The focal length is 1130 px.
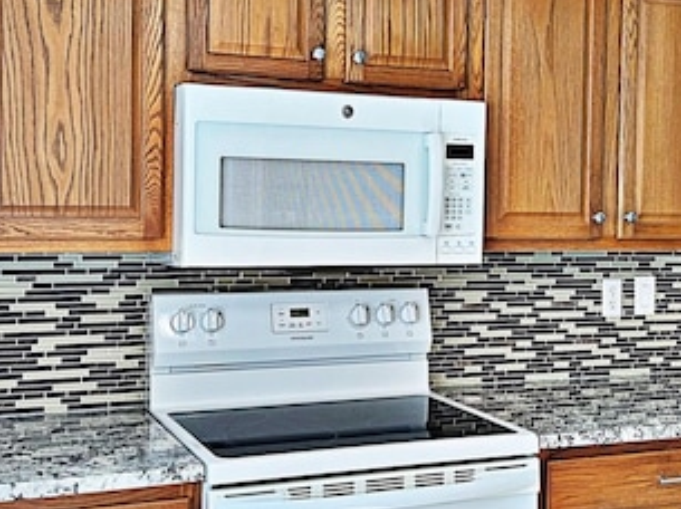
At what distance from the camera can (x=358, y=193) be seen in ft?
8.40

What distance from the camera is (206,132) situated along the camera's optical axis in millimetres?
2386

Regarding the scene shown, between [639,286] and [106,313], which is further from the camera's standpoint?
[639,286]

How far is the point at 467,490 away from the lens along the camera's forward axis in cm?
236

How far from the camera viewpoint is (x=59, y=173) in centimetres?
234

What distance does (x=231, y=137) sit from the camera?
2407 mm

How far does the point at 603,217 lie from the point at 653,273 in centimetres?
47

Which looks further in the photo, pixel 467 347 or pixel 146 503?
pixel 467 347

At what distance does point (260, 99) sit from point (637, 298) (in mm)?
1386

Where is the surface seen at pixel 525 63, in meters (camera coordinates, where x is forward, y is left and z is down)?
(2.76, -0.46, -0.47)

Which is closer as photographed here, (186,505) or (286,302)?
(186,505)

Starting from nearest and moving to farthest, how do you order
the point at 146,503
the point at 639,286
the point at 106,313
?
the point at 146,503 < the point at 106,313 < the point at 639,286

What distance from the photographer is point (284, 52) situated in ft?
8.22

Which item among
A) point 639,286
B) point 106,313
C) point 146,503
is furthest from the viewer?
point 639,286

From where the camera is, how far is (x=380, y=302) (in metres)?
2.84

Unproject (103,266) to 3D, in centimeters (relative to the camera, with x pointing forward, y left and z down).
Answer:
(264, 55, 3)

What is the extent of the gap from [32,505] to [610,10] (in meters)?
1.81

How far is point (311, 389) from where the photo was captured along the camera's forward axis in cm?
277

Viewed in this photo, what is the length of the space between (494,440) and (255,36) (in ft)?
3.34

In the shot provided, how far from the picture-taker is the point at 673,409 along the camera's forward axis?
2.79 metres

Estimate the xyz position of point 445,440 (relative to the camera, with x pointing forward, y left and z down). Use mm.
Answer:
(2370, -221, 391)

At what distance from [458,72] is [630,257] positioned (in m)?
0.89

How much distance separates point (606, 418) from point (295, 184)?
3.03 ft
